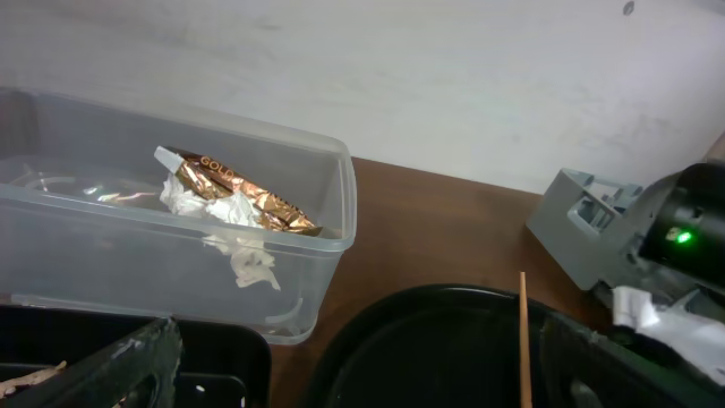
> how much further forward from fingertips to the gold foil wrapper located at (255, 204)
Use cm. Leave out the unit.
25.6
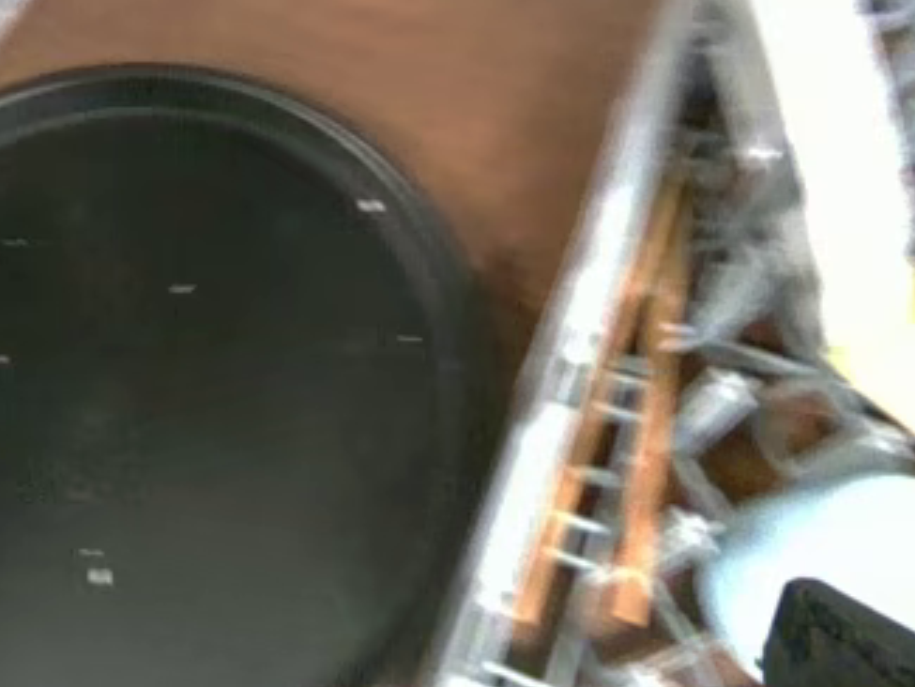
> how much further forward from fingertips to the chopsticks located at (648, 463)
Use cm. Leave out the unit.
25.6
